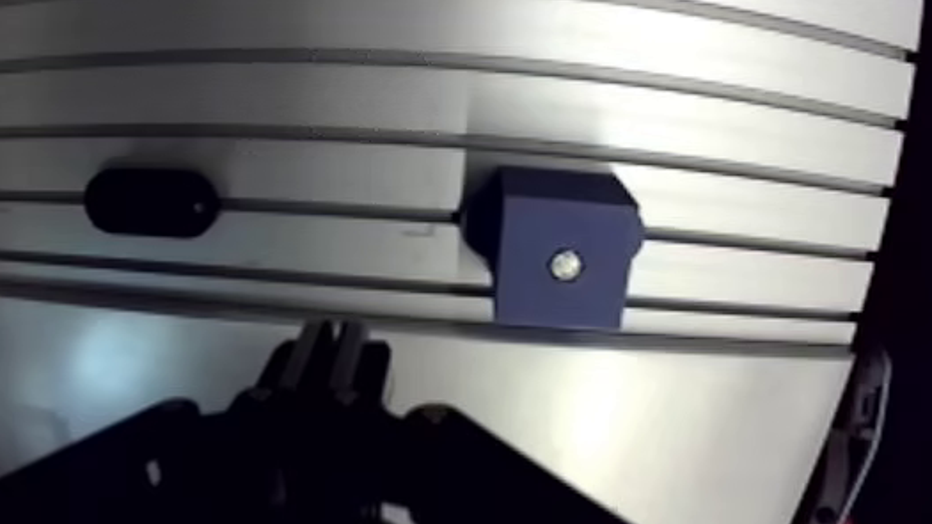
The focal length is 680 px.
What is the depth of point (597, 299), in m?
0.379
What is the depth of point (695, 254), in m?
0.442
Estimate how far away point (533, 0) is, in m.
0.381
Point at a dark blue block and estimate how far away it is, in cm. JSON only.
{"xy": [544, 212], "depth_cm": 36.1}
